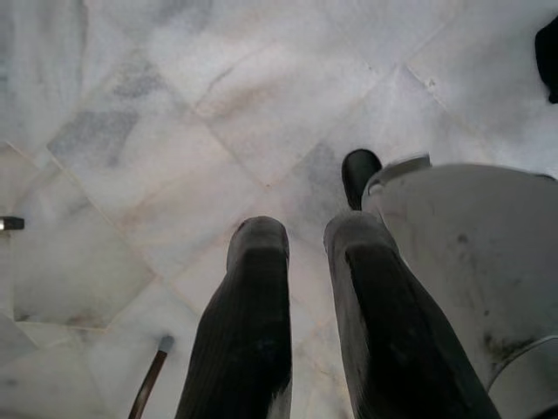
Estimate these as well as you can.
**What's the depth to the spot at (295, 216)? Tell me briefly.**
I'd estimate 628 millimetres.

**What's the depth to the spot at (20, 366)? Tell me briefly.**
Its depth is about 764 millimetres.

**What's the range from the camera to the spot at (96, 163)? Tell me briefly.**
The spot at (96, 163) sits about 655 millimetres away.

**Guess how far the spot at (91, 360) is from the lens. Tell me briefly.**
The camera is 725 millimetres from the spot at (91, 360).

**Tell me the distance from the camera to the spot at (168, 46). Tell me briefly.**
The camera is 608 millimetres from the spot at (168, 46).

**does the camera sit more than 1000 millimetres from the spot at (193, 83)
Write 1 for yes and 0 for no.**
0

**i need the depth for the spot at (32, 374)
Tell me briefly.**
Roughly 763 millimetres from the viewpoint.

